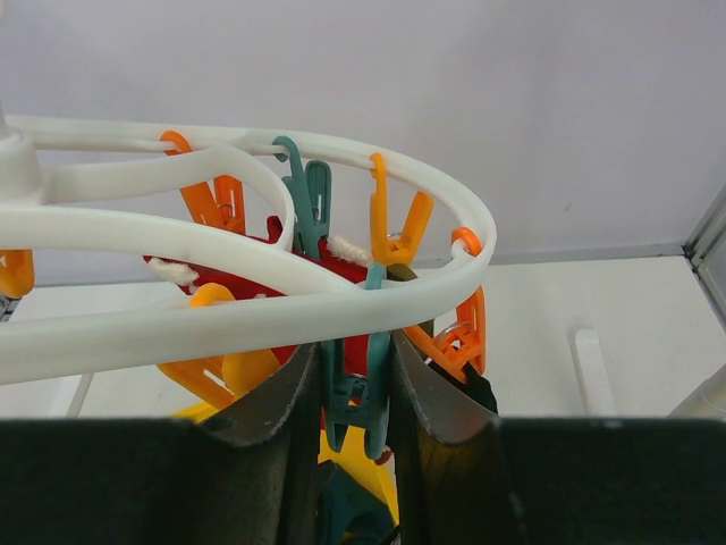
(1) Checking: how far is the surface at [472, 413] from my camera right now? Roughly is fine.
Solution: around 8 cm
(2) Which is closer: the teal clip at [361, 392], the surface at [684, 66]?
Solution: the teal clip at [361, 392]
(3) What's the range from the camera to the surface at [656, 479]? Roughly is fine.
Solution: around 3 cm
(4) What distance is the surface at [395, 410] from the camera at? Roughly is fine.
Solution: around 11 cm
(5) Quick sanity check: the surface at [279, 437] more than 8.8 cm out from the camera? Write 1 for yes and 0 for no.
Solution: 0
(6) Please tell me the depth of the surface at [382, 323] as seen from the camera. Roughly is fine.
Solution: around 12 cm
